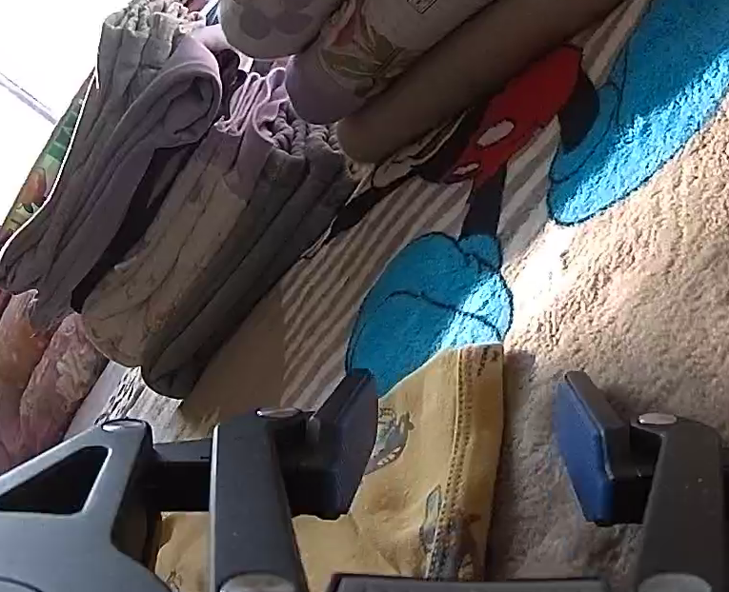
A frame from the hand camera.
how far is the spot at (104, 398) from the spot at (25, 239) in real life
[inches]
27.8in
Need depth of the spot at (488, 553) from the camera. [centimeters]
15.3cm
